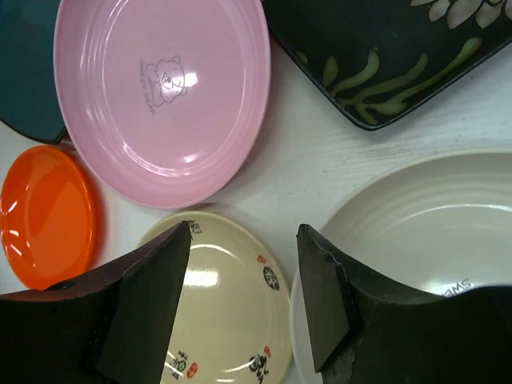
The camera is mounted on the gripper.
Right or left: which way to slide the gripper toward the pink plate at (x=162, y=82)?
Left.
Give the lateral move that would center the gripper on the black flower plate at (x=379, y=56).
0.078 meters right.
For alignment with the cream-white round plate at (x=230, y=338), what lateral step should the arm take?
0.014 meters left.
What forward distance along the tool axis separates the fingertips from the black flower plate at (x=379, y=56)?
0.097 meters.
Along the direction of approach, how far does the pink plate at (x=162, y=82) lie ahead of the tips?
0.154 meters.
